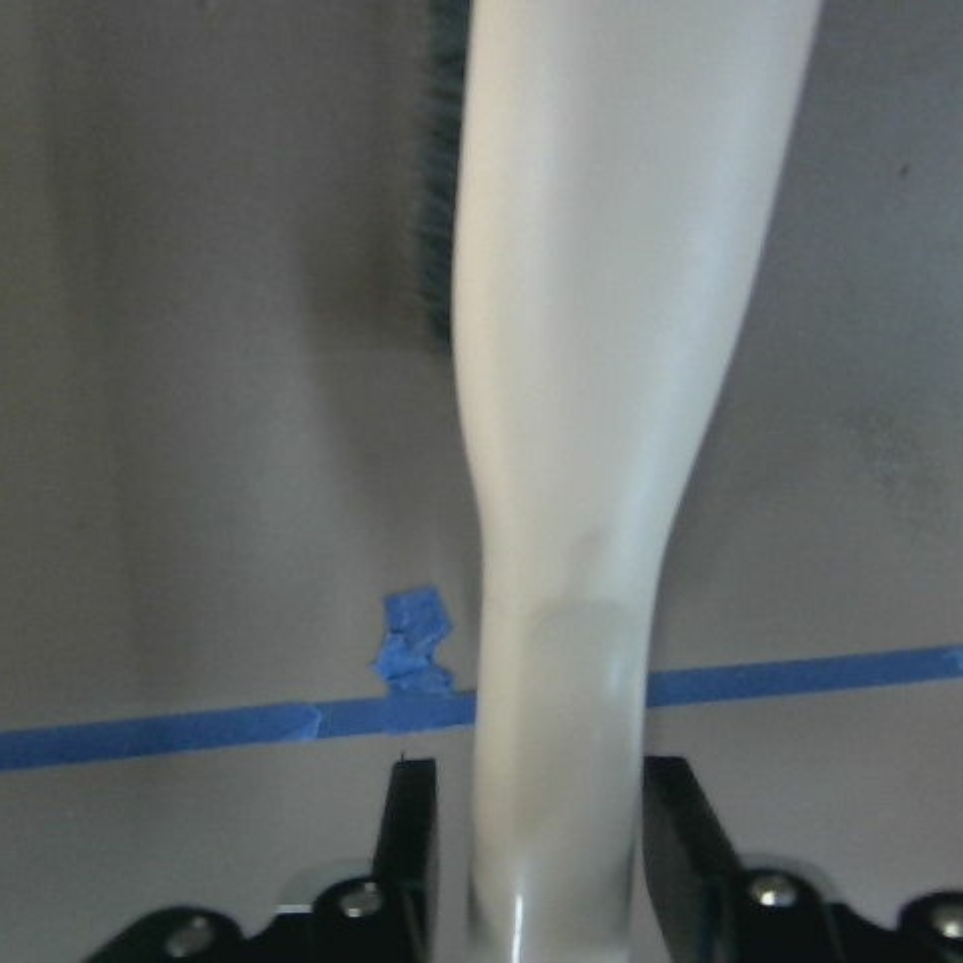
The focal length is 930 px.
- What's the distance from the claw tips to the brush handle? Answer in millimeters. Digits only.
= 114
